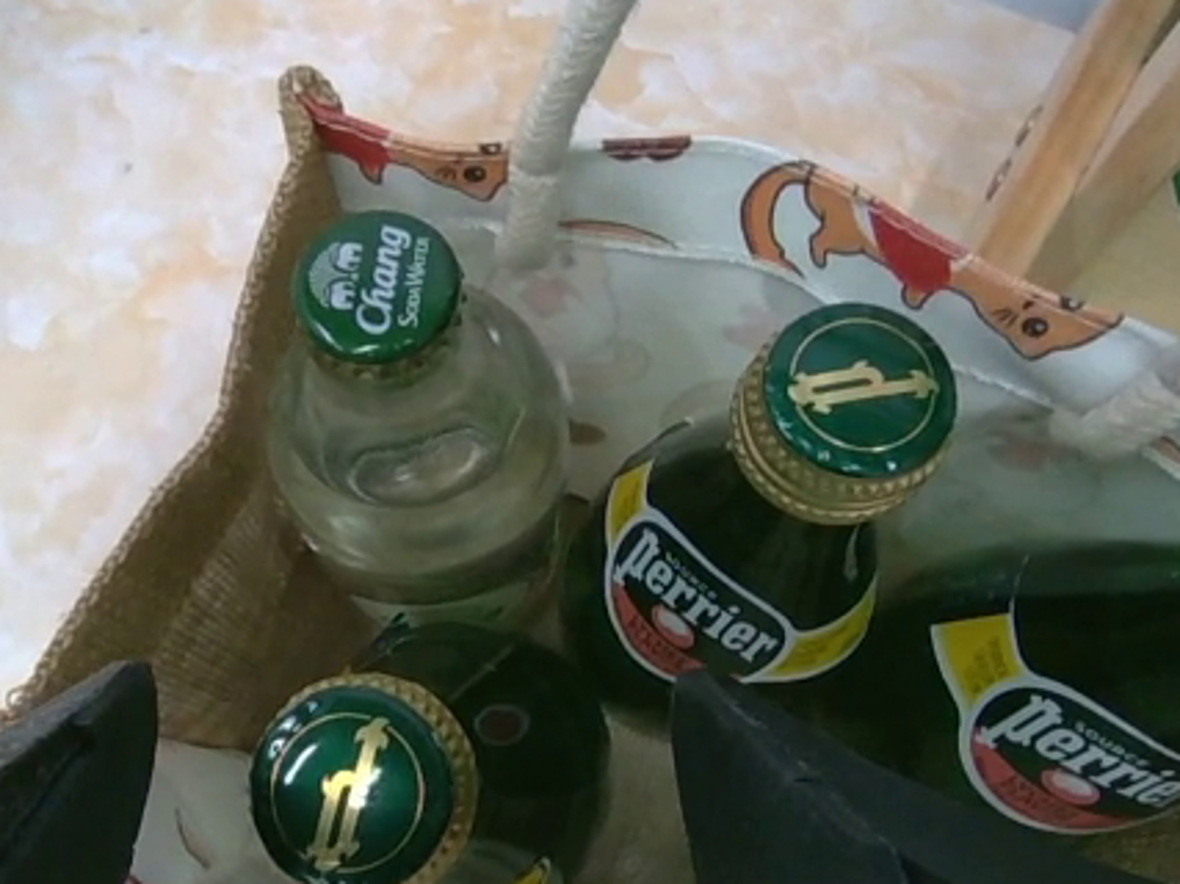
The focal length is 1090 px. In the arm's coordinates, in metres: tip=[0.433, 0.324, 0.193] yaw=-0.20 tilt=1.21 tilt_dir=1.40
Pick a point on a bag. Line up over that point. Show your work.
Bag: pixel (194, 587)
Going straight down, the gripper lands at: (414, 683)
Offset right in the picture ≈ -0.047 m
Offset up in the picture ≈ 0.028 m
Picture right, in the arm's axes = (cos(yaw), sin(yaw)) = (cos(-0.20), sin(-0.20)) = (0.980, -0.199)
Picture up, in the arm's axes = (-sin(yaw), cos(yaw)) = (0.199, 0.980)
Move = offset right × picture right + offset up × picture up = -0.047 × (0.980, -0.199) + 0.028 × (0.199, 0.980) = (-0.040, 0.037) m
Goal = tip + move = (0.433, 0.324) + (-0.040, 0.037) = (0.393, 0.361) m
Length of the move = √((-0.040)² + 0.037²) = 0.054 m
Lined up before moving (within 0.02 m)? 0.054 ≥ 0.02, so no
